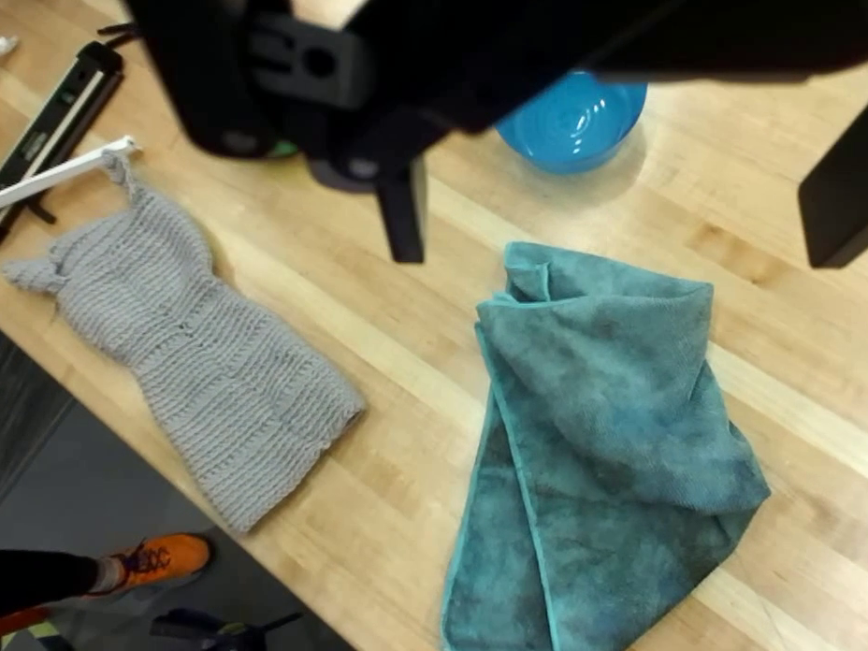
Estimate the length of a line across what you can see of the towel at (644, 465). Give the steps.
True span ~ 15.7 cm
Edge pixels: (478, 445), (765, 480)
Span in pixels = sqrt((765 - 478)**2 + (480 - 445)**2) = 289 px
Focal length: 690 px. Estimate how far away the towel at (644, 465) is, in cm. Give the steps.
Distance from the camera = focal length * true span / span in pixels = 690 * 15.7 / 289 = 37.5 cm
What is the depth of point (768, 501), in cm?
38.2
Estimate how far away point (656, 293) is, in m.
0.391
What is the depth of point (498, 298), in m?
0.419
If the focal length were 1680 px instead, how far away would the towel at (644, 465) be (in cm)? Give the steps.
Distance from the camera = focal length * true span / span in pixels = 1680 * 15.7 / 289 = 91.3 cm
